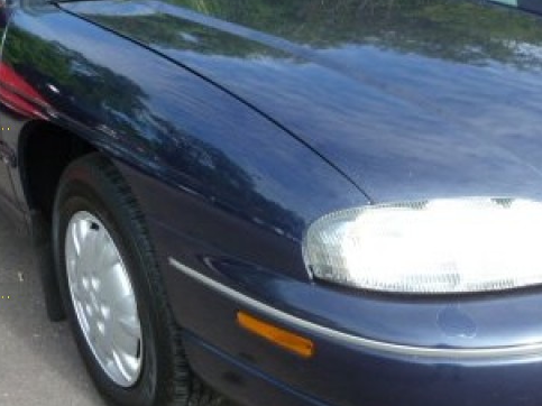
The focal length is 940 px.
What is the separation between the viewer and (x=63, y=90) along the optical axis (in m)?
2.49

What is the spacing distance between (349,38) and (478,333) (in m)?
1.00

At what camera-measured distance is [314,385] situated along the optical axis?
185 cm

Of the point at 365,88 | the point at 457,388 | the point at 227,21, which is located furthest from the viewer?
the point at 227,21

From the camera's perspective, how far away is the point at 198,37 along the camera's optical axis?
2.43 m

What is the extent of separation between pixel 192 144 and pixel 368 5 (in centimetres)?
94

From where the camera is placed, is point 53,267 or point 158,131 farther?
point 53,267

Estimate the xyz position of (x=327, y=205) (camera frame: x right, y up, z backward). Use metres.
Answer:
(0.11, -0.01, -1.81)

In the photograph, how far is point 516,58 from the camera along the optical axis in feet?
7.57

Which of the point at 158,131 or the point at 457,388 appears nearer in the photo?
the point at 457,388

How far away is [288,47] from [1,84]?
959 mm

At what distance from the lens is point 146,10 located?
8.70ft

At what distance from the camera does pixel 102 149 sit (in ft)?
7.59

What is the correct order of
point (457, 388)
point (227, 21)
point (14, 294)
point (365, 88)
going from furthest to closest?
point (14, 294) > point (227, 21) > point (365, 88) > point (457, 388)

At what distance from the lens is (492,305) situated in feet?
5.75

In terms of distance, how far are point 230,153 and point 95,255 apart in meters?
0.71

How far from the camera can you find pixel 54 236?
9.05ft

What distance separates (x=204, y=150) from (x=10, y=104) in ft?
3.26

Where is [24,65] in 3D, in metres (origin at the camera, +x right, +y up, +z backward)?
(-0.69, 0.39, -2.69)

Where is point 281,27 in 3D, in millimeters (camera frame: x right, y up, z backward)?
(28, 473, -2513)

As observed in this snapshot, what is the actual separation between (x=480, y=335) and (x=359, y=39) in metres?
1.00

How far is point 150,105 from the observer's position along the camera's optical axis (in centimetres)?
220

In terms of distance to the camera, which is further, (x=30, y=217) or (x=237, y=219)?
(x=30, y=217)
